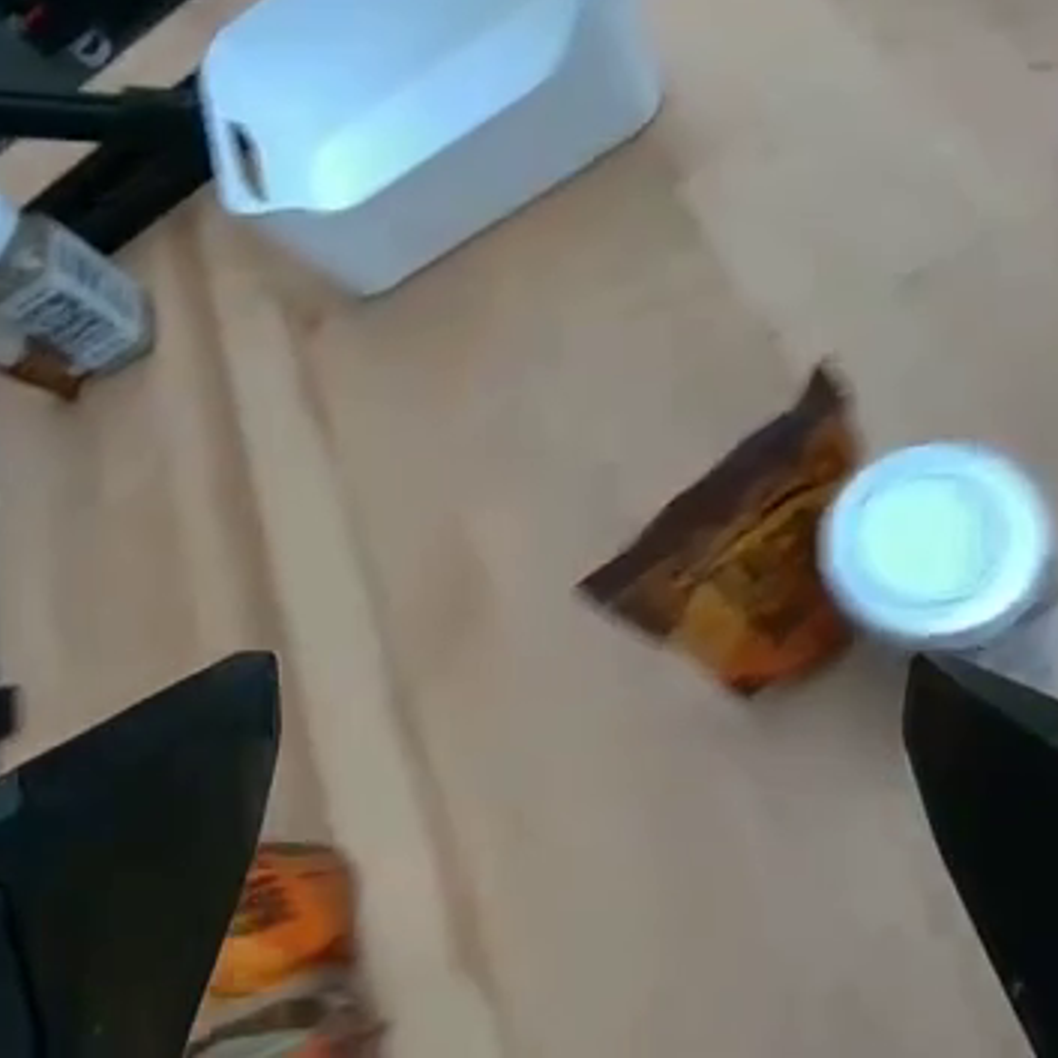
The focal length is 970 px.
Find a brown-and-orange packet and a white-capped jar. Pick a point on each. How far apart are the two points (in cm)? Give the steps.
Brown-and-orange packet: pixel (714, 582), depth ≈ 25.0 cm
White-capped jar: pixel (61, 292), depth ≈ 49.1 cm
Difference across the image ≈ 30.8 cm
Depth difference = 49.1 - 25.0 = 24.1 cm
Distance = √(difference across the image² + depth difference²) = √(30.8² + 24.1²) = 39.1 cm
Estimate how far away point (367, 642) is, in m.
0.402
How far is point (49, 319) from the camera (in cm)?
50.2
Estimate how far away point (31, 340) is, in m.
0.513
